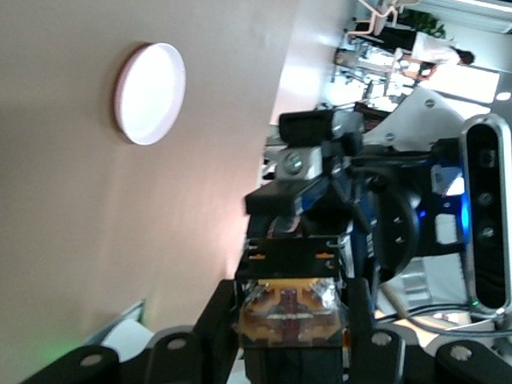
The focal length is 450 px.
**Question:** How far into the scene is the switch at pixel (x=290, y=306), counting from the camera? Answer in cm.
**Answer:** 13.5 centimetres.

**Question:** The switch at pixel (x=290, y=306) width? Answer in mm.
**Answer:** 19 millimetres.

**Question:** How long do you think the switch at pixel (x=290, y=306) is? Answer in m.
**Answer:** 0.030 metres.

